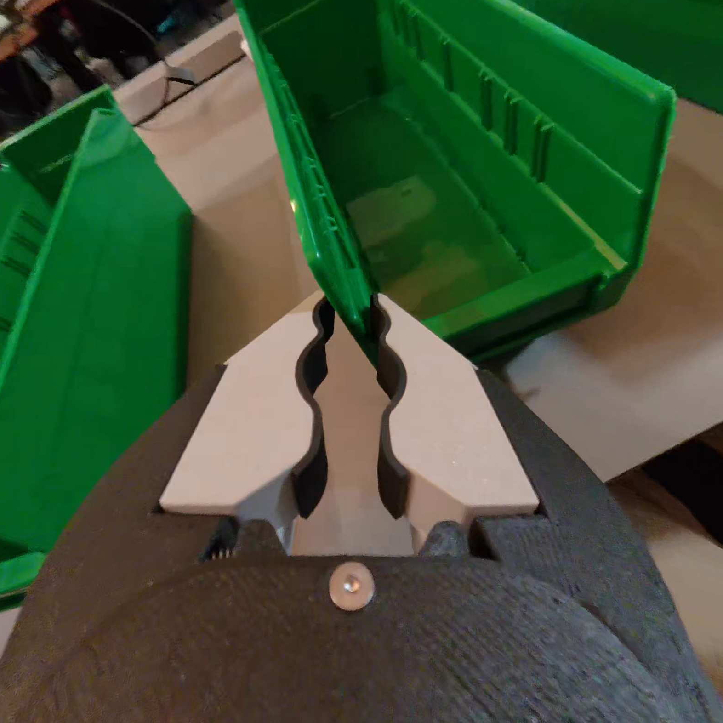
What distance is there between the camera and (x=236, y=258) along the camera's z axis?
0.28 meters

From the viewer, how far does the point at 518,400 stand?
87 mm

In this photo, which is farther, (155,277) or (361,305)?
(155,277)

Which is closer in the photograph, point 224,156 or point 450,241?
point 450,241

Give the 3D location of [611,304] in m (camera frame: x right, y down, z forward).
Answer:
(0.098, -0.023, 0.145)

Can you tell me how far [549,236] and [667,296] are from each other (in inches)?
2.49

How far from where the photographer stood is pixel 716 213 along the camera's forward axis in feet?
0.58

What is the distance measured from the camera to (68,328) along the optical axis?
0.16 m

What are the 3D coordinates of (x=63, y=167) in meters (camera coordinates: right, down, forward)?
(-0.230, -0.151, 0.273)

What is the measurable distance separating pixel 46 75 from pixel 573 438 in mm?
2819

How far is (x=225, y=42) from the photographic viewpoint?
48.9 centimetres

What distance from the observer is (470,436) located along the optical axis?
0.259ft

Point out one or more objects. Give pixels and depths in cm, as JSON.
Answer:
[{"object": "counter", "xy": [247, 200], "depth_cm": 30.8}, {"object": "tilted green bin", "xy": [442, 159], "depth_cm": 24.0}]

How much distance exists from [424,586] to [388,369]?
6.2cm

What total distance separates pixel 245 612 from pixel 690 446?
36.0cm

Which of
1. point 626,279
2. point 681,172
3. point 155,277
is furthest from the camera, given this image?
point 155,277

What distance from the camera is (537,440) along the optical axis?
7.8cm

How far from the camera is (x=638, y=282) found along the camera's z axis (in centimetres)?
17.5
